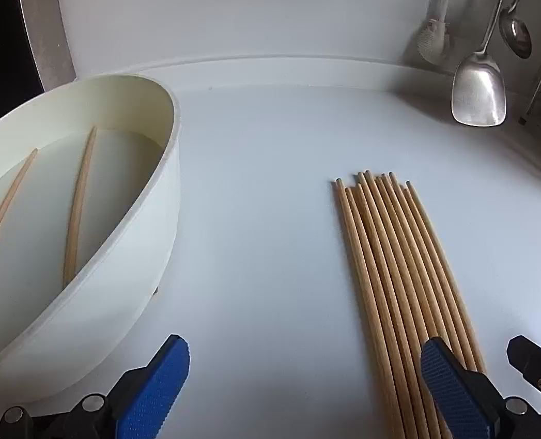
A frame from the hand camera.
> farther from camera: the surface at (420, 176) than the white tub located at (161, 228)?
Yes.
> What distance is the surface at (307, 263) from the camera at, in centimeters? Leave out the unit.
20.8
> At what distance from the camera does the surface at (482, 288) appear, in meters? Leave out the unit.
0.190
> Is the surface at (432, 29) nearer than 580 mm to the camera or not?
Yes.
